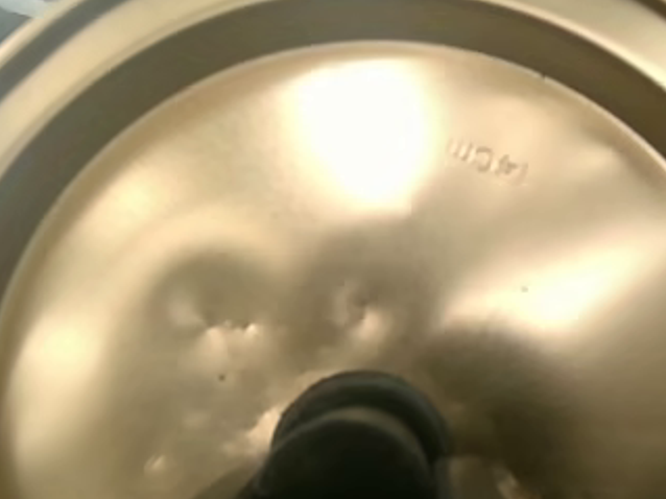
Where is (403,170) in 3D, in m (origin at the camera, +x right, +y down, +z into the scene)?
(0.013, -0.014, 0.150)

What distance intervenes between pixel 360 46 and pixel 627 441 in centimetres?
8.7

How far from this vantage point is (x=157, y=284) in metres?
0.16

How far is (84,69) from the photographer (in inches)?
6.08

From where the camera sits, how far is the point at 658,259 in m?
0.14

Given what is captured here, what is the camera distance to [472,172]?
0.15 m

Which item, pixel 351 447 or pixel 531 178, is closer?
pixel 351 447

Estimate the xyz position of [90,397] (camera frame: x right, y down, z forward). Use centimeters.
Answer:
(-4.4, 2.8, 15.7)

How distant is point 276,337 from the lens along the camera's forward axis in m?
0.15

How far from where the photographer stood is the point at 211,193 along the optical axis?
156mm

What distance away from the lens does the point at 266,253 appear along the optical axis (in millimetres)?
153

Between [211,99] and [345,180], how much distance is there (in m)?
0.03

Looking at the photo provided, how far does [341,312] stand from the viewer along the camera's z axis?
150 millimetres

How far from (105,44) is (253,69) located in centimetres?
2.6

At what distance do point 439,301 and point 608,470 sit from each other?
0.143 feet

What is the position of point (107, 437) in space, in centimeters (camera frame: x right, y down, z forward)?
(-4.1, 3.5, 15.6)

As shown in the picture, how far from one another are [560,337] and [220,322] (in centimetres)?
6.2

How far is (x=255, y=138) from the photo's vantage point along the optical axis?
0.510ft

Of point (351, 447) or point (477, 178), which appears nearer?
point (351, 447)
